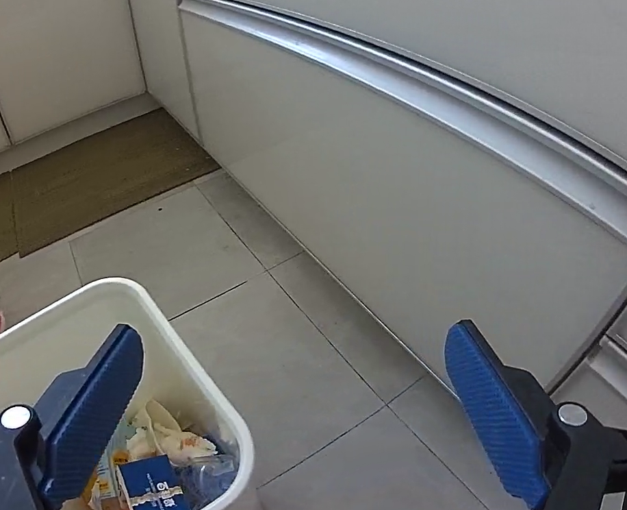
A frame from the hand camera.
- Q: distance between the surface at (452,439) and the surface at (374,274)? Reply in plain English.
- Around 246 mm.
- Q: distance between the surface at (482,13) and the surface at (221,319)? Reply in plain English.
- Around 542 mm.
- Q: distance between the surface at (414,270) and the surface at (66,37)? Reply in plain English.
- Around 955 mm.
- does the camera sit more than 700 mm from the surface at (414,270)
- No.
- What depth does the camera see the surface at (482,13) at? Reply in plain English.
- I'd say 218 mm.
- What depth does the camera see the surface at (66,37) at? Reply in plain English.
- About 791 mm.
